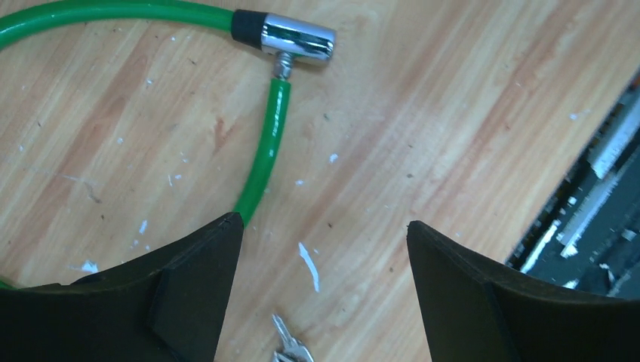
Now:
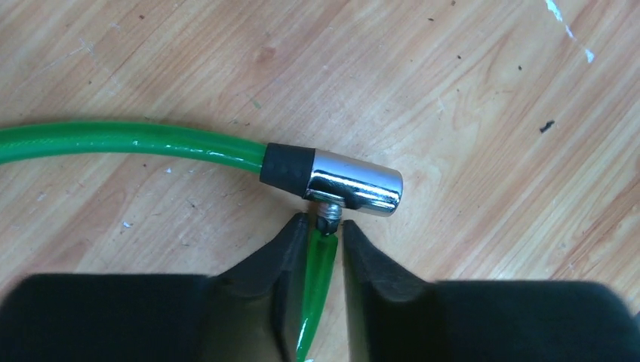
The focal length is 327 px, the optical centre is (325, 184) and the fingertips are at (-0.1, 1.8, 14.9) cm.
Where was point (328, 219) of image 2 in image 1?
[282, 64]
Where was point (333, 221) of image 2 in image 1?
[286, 65]
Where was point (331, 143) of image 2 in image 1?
[283, 8]
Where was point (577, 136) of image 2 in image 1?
out of view
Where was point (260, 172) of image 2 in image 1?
[230, 30]
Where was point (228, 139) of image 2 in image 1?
[208, 7]
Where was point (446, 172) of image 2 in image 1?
[384, 13]
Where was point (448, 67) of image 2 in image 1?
out of view
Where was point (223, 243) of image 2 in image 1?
[218, 89]
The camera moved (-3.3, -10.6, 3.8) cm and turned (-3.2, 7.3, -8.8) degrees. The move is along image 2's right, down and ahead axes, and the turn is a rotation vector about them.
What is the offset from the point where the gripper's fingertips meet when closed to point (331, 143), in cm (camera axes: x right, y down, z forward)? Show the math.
Same point in image 1: (283, 8)
Lens distortion: small
With the camera's turn undone = (283, 8) rotated by (3.2, -7.3, 8.8) degrees = (268, -28)
Shift in y = -28 - 143 = -171 px
Pixels from centre = -28 - 184 = -212 px
Depth = (focal length * move down - pixels from centre * move ahead) / shift = (327 * (-10.6) - (-212) * 3.8) / (-171) = (-3466.2 - (-805.6)) / (-171) = -2660.6 / (-171) = 15.6 cm
Right of the camera = (x - centre x) * depth / focal length = (331 - 325) * 15.6 / 327 = 0.3 cm
Down from the camera = (y - centre y) * depth / focal length = (143 - 184) * 15.6 / 327 = -2.0 cm
From the fingertips = (right, down, depth) - fingertips = (0.3, -2.0, 15.6) - (-0.1, 1.8, 14.9) = (0.4, -3.8, 0.7) cm
Would the fingertips close on that exact spot? no
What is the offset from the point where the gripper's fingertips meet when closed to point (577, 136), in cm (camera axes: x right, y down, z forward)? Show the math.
Same point in image 1: out of view, so can't triangulate
Depth by eye ~ 17.3 cm
Right of the camera ~ 13.5 cm
Down from the camera ~ -2.6 cm
From the fingertips = (right, down, depth) - fingertips = (13.5, -2.6, 17.3) - (-0.1, 1.8, 14.9) = (13.6, -4.4, 2.4) cm
Would the fingertips close on that exact spot? no
